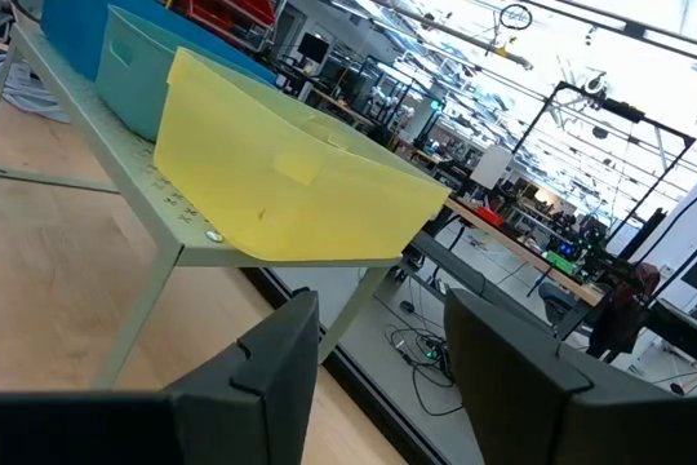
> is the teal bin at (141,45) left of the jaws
Yes.
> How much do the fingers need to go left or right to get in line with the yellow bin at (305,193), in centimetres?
Left by 2.7 centimetres.
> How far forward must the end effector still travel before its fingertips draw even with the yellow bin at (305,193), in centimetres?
9.0 centimetres.
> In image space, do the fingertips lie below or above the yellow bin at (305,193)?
Below.
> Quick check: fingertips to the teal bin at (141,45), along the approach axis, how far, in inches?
7.1 inches.
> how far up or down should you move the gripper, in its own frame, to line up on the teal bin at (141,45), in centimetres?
Up by 7.5 centimetres.
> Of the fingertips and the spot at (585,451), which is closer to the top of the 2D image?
The fingertips.
